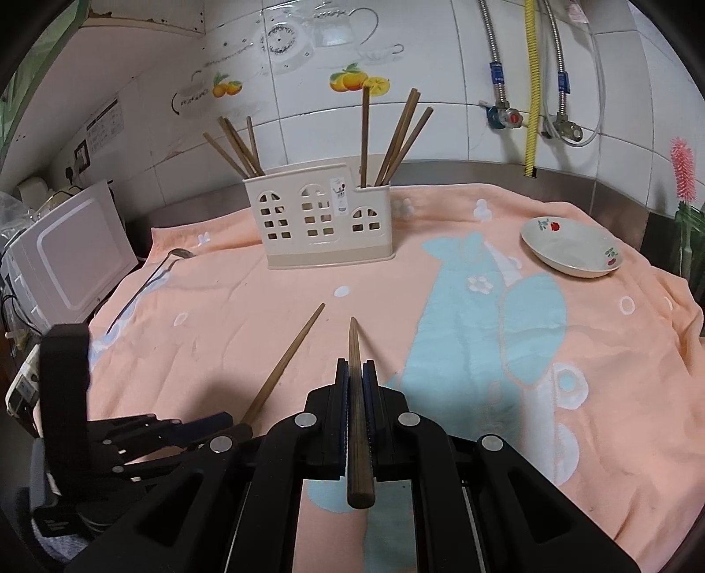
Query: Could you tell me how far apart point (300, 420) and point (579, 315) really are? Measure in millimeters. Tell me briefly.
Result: The real-world distance between point (300, 420) and point (579, 315) is approximately 321 mm.
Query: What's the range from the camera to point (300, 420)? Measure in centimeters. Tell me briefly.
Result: The distance from the camera to point (300, 420) is 7.6 cm.
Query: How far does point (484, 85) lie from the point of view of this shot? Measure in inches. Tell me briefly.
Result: The camera sees point (484, 85) at a depth of 12.4 in.
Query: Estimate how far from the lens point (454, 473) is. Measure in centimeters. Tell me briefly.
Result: The estimated depth of point (454, 473) from the camera is 5.2 cm.
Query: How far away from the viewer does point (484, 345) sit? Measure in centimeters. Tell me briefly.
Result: Point (484, 345) is at a depth of 23.3 cm.
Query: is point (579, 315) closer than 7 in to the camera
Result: nope
